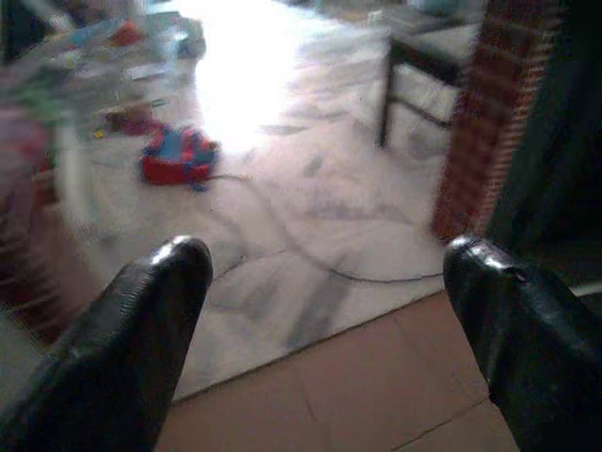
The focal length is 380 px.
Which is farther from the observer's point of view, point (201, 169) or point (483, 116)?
point (201, 169)

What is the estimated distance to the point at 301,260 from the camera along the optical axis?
1021mm

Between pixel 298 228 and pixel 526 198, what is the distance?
22.93 inches

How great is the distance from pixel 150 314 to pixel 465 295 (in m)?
0.069

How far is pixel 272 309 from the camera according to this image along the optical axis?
91.9cm

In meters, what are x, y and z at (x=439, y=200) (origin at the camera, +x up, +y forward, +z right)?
(0.064, 0.996, 0.348)

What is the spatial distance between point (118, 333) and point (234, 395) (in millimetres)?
807

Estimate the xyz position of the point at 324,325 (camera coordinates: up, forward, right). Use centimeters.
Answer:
(-23.2, 88.5, 4.2)

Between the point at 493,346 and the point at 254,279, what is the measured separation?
0.928 meters

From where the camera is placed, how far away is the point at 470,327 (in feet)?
0.291

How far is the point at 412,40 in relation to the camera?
43.46 inches

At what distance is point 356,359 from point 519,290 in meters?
0.813

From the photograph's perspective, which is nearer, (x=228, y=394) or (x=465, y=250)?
(x=465, y=250)

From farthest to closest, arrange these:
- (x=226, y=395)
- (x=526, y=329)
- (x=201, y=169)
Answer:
(x=201, y=169) → (x=226, y=395) → (x=526, y=329)

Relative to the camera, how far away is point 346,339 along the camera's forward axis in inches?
33.90

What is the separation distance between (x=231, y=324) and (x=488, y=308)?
34.22 inches

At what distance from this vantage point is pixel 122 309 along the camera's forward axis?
0.066 meters

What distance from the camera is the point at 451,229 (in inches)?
38.95

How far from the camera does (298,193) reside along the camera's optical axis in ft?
4.003

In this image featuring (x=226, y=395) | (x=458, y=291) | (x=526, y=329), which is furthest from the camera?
(x=226, y=395)

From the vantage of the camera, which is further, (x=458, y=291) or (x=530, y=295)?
(x=458, y=291)

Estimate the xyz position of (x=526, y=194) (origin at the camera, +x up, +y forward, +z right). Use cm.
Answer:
(7.0, 88.9, 51.3)

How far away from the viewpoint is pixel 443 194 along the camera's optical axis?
0.974 m
